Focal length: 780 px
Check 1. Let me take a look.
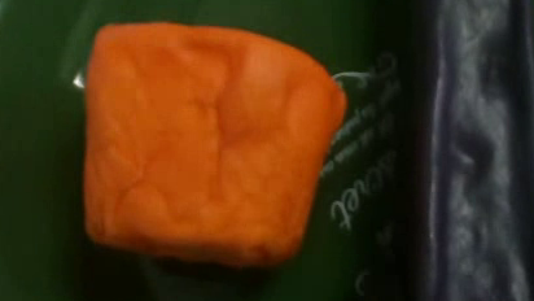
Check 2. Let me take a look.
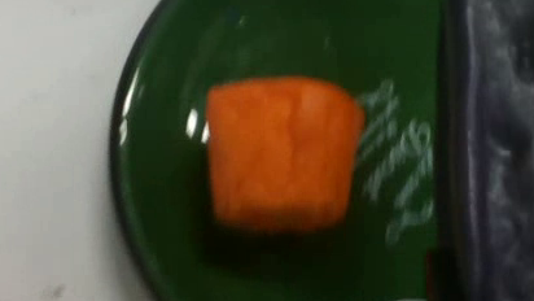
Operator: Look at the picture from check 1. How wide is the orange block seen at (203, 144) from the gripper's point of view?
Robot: 5.3 centimetres
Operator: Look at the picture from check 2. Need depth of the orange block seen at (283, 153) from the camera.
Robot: 27.7 centimetres
